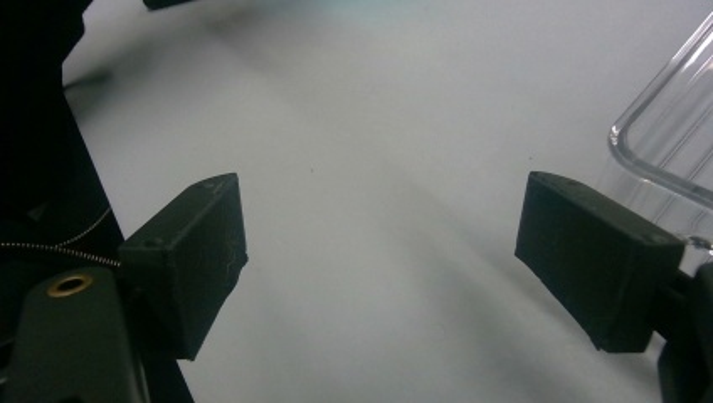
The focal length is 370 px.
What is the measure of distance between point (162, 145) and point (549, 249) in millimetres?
260

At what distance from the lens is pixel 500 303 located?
0.467ft

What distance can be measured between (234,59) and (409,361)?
0.254 m

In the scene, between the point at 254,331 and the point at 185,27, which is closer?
the point at 254,331

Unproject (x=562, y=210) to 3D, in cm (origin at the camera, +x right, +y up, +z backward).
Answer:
(4.7, -0.2, -8.3)

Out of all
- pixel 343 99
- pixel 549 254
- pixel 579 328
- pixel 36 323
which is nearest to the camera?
pixel 36 323

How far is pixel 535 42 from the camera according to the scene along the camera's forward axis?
0.648 feet

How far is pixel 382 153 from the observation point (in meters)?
0.196

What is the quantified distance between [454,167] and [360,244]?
5.9 centimetres

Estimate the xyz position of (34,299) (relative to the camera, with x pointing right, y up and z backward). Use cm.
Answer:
(-5.7, -1.8, -6.4)

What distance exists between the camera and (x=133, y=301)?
6.8 centimetres

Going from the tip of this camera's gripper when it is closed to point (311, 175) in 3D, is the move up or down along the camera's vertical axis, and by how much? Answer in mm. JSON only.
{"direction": "up", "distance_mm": 21}

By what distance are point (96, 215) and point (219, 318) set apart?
0.151 metres

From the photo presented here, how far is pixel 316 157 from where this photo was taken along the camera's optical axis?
0.687 ft

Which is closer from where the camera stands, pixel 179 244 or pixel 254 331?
pixel 179 244

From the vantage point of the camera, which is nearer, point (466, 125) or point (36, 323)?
point (36, 323)

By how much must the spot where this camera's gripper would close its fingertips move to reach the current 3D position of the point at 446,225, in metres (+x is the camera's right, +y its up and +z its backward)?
(0.032, -0.005, -0.052)

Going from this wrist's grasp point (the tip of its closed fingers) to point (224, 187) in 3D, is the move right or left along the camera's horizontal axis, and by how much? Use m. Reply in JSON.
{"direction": "left", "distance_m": 0.041}

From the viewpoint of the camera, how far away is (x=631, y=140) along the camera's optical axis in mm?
156

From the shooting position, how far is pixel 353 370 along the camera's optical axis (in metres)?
0.148

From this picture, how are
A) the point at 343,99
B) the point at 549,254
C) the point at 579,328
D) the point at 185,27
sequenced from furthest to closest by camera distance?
the point at 185,27
the point at 343,99
the point at 579,328
the point at 549,254

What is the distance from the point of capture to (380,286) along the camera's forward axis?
161 millimetres

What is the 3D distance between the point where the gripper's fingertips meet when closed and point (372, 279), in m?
0.059

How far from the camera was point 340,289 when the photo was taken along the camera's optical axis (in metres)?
0.167

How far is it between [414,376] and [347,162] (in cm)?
11.1

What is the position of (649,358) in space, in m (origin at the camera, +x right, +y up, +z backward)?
(0.097, -0.052, -0.120)

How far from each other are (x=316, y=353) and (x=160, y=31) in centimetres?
34.9
